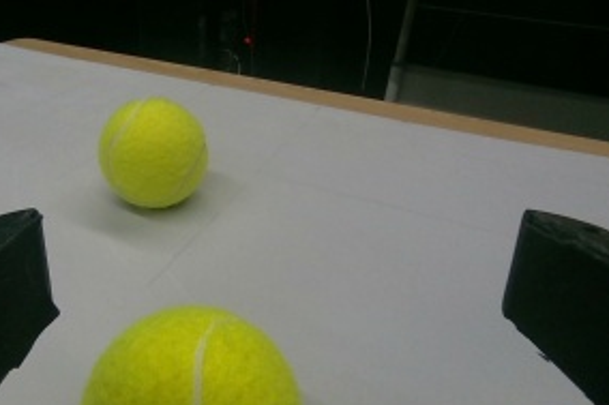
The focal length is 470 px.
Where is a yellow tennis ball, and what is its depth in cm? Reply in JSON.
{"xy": [191, 401], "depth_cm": 11.4}
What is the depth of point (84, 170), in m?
0.333
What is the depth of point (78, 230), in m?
0.274
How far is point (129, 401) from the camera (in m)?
0.116
